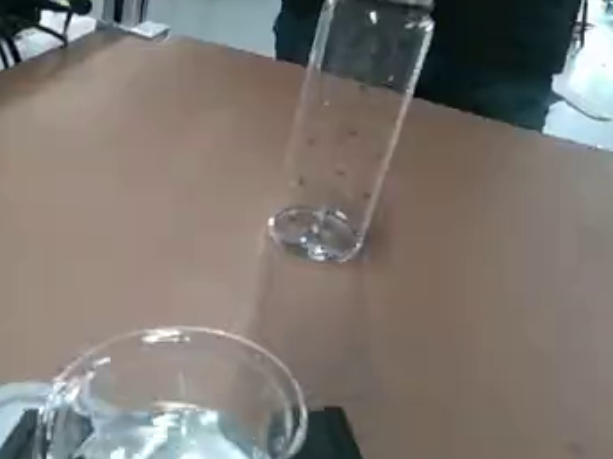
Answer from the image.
Prompt: Which sits further from the lens, the spot at (x=284, y=143) or the spot at (x=587, y=132)?
Response: spot at (x=587, y=132)

Prompt: Which is the far one, the spot at (x=102, y=239) or the spot at (x=391, y=210)?
Response: spot at (x=391, y=210)

Prompt: From the camera, how far is the spot at (x=606, y=429) (millimeters)? Roughly is fine. Digits only.
Response: 336

Prompt: which is nearer, the spot at (x=478, y=127) or the spot at (x=508, y=29)
Response: spot at (x=478, y=127)

Prompt: Checking: how far is the spot at (x=391, y=210) from the spot at (x=284, y=143) (millimeters)? Roughly is fine. Digits only.
Response: 114

